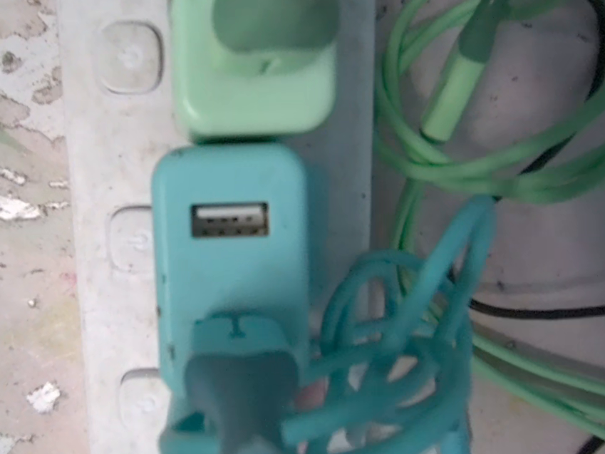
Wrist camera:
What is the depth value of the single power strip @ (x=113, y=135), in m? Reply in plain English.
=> Maybe 0.11 m.
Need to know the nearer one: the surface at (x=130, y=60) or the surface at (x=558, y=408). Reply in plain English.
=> The surface at (x=130, y=60) is nearer the lens.
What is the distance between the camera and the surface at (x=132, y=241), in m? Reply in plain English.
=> About 0.11 m.
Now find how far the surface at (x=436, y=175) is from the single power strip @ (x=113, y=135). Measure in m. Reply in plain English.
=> Around 0.09 m, point to point.
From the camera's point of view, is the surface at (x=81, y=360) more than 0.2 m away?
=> no
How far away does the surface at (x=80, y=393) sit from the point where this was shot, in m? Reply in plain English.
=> It's roughly 0.16 m from the lens.
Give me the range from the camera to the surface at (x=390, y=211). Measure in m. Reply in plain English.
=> It's about 0.16 m away.
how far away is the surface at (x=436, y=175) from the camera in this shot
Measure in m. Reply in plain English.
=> Approximately 0.15 m.
